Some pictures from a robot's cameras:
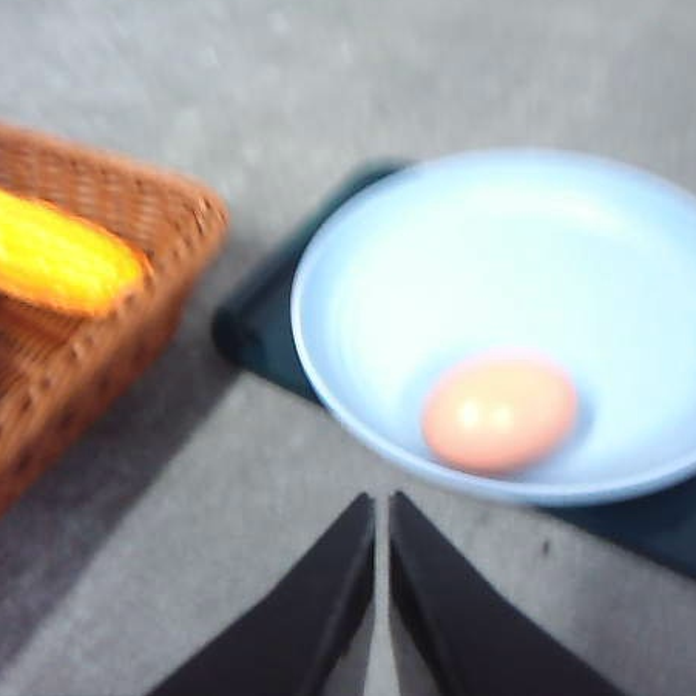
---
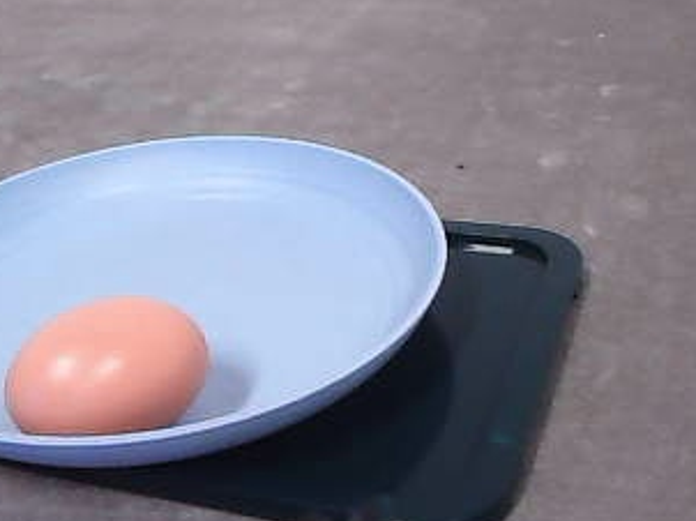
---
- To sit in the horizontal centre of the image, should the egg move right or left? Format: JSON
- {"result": "right"}
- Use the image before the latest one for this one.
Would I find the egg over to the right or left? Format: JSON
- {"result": "right"}
